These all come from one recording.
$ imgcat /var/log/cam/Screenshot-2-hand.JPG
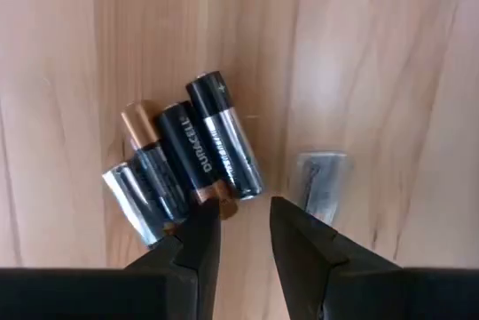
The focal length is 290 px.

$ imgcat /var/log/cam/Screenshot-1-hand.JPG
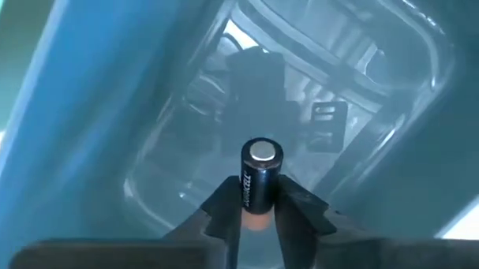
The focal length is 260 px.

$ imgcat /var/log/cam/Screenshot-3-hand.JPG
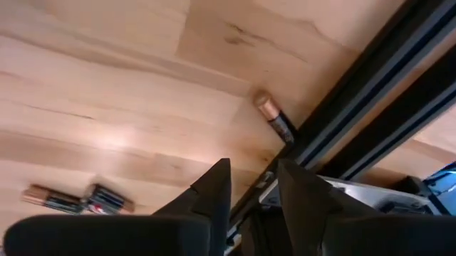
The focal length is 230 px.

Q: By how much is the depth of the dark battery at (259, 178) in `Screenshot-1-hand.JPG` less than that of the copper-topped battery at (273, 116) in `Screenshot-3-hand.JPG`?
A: 8.3 centimeters
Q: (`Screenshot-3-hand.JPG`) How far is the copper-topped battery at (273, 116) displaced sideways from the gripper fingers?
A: 2.0 centimeters to the right
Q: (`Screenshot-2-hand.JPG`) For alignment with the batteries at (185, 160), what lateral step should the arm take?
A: 2.2 centimeters to the left
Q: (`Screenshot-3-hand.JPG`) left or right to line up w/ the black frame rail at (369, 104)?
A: right
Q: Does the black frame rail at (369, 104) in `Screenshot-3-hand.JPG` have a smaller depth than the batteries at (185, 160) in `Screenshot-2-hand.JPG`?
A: no
